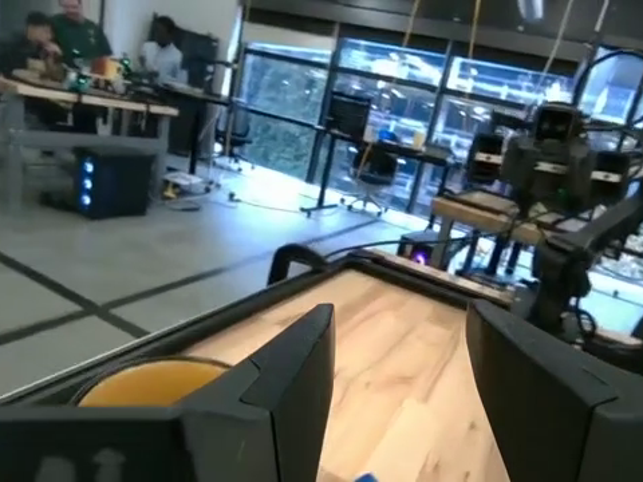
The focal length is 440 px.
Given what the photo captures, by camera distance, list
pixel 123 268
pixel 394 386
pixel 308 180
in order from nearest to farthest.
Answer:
pixel 394 386
pixel 123 268
pixel 308 180

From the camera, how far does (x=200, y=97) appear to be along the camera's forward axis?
421.3cm

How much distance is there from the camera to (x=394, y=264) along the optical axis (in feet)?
2.883

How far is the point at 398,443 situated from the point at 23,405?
0.315 meters

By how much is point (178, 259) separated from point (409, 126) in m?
3.043

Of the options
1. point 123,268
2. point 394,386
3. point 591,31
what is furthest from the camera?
point 591,31

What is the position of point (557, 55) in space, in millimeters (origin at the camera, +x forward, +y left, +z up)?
(4109, -2346, 1844)

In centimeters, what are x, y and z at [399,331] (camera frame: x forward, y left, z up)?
(63.3, -11.7, -13.4)

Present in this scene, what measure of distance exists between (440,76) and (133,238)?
347.4 centimetres

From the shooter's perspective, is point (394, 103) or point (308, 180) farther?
point (308, 180)

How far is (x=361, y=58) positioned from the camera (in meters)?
4.987

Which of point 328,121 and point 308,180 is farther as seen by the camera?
point 308,180

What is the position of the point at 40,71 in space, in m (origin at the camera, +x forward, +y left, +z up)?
(3.081, 1.879, 1.140)

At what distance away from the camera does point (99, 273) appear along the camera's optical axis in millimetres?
2507

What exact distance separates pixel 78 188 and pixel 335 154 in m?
2.603

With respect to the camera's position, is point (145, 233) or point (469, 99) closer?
point (145, 233)

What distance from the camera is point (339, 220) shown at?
15.269 ft

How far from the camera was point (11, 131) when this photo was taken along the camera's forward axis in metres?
2.957

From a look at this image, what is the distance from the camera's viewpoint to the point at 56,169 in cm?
350.3

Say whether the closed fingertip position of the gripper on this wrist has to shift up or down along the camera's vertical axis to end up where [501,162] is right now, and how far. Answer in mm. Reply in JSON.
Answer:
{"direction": "up", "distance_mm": 119}

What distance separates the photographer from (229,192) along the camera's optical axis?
4.921 m

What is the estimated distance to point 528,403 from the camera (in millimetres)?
72

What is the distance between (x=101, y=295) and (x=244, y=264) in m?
0.984

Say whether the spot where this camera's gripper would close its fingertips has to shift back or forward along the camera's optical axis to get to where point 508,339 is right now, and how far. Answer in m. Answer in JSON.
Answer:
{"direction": "back", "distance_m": 0.028}

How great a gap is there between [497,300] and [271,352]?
0.793 meters

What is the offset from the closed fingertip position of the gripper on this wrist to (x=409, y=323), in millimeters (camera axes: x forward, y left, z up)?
(558, -118, -108)

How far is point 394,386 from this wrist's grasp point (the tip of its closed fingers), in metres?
0.416
